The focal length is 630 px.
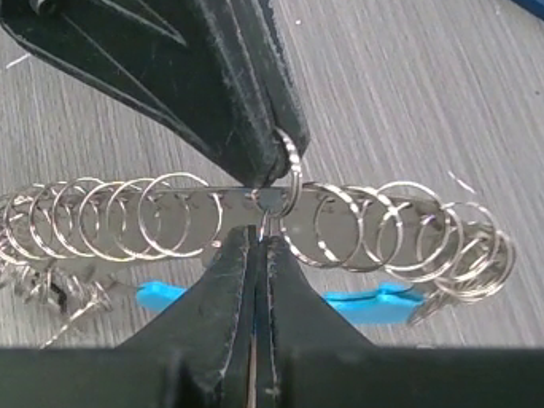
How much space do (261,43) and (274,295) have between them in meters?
0.07

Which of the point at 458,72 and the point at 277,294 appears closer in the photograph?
the point at 277,294

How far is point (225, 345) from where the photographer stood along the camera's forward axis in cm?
8.2

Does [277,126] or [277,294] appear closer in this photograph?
[277,294]

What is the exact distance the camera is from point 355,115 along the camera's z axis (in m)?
0.42

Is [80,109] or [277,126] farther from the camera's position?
[80,109]

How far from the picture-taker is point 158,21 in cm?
14.1

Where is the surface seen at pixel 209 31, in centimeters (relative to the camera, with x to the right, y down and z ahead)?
(-1.4, -3.7, 13.3)

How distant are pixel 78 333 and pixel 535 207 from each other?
1.025 feet

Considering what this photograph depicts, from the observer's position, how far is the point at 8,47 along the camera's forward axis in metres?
0.36

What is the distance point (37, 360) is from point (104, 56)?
0.14 metres

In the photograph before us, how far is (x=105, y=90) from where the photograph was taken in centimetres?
15.8

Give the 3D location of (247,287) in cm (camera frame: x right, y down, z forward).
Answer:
(-0.4, 1.4, 10.7)

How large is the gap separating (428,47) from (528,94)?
8.9 centimetres

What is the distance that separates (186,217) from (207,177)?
0.20m

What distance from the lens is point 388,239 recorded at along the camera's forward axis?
15.5cm

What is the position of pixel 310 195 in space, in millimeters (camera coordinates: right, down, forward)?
(9, -2, 152)

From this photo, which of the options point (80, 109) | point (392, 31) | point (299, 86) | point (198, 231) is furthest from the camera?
point (392, 31)

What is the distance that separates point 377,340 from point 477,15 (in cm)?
28.8

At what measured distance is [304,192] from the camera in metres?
0.15

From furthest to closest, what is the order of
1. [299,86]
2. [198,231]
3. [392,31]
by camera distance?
[392,31], [299,86], [198,231]

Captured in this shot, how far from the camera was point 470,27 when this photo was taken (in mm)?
487

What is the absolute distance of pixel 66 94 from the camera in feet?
1.17
